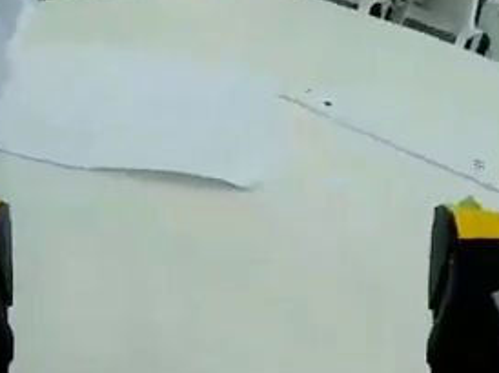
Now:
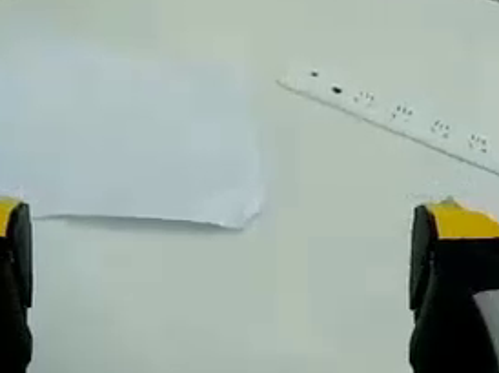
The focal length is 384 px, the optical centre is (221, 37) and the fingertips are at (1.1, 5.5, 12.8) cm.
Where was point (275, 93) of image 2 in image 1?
[278, 103]
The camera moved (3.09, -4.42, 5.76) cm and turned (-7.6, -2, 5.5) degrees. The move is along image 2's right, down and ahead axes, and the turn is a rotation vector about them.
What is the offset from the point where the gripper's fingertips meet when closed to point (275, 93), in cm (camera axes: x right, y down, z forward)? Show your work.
In image 1: (278, 103)
Lens distortion: small
Corrected for the turn = (278, 103) rotated by (7.6, 2, -5.5) degrees = (295, 45)
Shift in y = 45 - 93 = -48 px
Pixels from centre = 45 - 37 = 8 px
Depth = (focal length · move down - pixels from centre · move ahead) / shift = (384 · (-4.42) - 8 · 5.76) / (-48) = (-1697.28 - 46.08) / (-48) = -1743.36 / (-48) = 36.3 cm
Right of the camera ≈ 5.3 cm
Down from the camera ≈ 5.4 cm
Offset = (right, down, depth) - fingertips = (5.3, 5.4, 36.3) - (1.1, 5.5, 12.8) = (4.2, -0.1, 23.5) cm
Between the fingers? no
